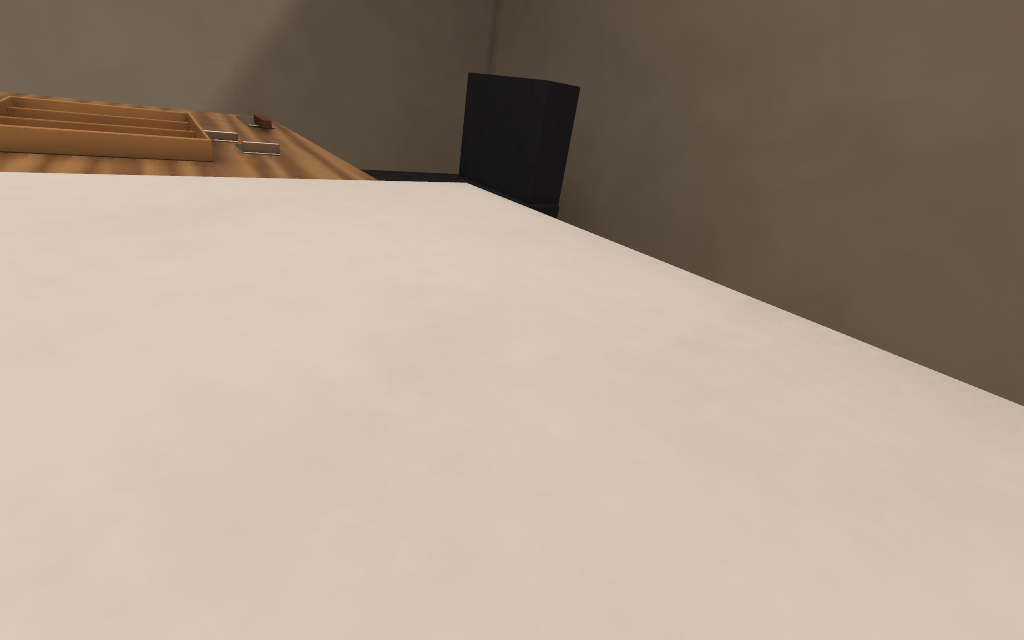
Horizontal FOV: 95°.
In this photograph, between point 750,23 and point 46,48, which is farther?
point 46,48

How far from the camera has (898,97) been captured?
1535 millimetres

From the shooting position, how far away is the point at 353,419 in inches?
7.18

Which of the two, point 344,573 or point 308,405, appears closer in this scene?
point 344,573

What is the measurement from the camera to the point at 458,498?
15.5cm

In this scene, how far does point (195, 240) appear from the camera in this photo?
32.8 centimetres

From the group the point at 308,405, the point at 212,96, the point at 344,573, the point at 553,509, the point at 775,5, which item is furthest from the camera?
the point at 212,96

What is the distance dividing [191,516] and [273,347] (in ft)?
0.322

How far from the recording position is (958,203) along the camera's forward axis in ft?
4.773

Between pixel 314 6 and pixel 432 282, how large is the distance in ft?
9.761

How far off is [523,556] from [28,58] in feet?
10.165

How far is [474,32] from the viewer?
3108 mm

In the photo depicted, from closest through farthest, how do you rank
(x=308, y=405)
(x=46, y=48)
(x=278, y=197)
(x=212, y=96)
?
(x=308, y=405)
(x=278, y=197)
(x=46, y=48)
(x=212, y=96)

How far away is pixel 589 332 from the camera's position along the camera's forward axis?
0.940 ft

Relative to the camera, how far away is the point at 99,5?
2100 millimetres

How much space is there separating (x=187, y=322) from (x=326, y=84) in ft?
9.891

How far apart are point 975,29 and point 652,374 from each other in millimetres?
1922

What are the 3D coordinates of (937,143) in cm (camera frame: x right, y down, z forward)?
(134.0, -55.6, 147.5)

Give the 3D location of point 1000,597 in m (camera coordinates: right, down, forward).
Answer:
(0.157, 0.089, 0.151)

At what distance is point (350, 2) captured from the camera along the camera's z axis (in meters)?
2.639

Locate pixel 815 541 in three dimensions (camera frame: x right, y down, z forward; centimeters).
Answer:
(10.4, 7.6, 16.1)

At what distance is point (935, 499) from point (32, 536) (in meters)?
0.306
